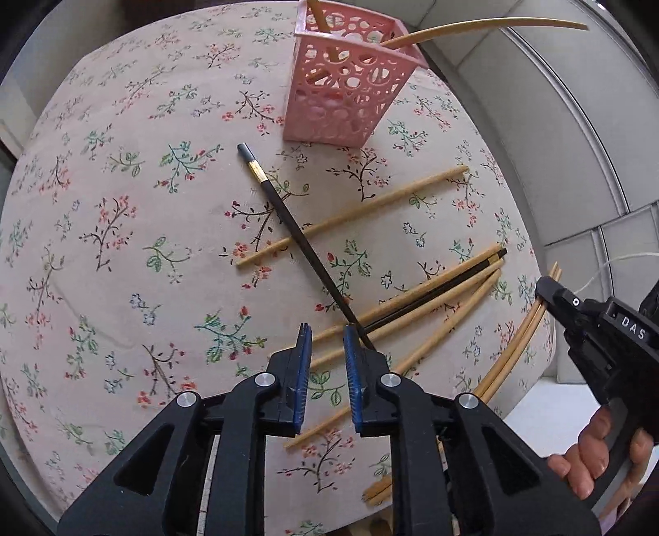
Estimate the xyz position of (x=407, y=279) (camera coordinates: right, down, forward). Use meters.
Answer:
(0.057, 0.007, 0.182)

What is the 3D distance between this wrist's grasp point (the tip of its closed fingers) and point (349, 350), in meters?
0.035

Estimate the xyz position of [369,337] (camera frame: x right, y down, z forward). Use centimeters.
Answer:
(2.6, 4.5, 16.3)

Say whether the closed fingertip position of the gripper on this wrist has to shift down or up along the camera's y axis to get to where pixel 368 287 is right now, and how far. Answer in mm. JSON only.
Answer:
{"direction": "up", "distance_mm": 22}

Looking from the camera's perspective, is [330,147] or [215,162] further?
[330,147]

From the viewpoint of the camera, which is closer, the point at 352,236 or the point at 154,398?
the point at 154,398

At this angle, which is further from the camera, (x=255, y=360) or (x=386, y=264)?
(x=386, y=264)

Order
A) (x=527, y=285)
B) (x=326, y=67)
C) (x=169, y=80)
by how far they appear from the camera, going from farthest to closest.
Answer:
(x=527, y=285), (x=169, y=80), (x=326, y=67)

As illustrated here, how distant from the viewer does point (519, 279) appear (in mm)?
226

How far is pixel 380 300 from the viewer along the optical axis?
0.567ft

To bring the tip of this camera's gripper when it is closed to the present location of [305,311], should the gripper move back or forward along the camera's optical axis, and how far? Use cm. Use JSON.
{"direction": "forward", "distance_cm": 2.6}

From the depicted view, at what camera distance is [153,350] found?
0.123m

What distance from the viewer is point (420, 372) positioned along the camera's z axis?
17.0 cm

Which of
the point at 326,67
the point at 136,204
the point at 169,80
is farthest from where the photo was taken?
the point at 169,80

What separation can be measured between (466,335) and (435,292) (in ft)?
0.171

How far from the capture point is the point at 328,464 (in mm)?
137

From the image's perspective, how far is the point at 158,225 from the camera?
139mm

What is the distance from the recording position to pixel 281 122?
184 millimetres

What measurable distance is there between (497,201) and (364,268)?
0.200 metres

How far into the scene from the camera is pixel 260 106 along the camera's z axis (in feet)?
0.593

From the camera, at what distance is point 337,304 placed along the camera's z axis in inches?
6.41

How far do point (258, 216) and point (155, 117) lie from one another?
143 millimetres

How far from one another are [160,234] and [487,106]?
96.8cm

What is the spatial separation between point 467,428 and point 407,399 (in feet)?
0.070

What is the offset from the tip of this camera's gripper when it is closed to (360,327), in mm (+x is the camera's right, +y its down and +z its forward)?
(20, 3, 33)

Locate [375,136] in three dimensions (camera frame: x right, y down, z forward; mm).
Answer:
(41, -121, 206)

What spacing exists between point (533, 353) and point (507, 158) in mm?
692
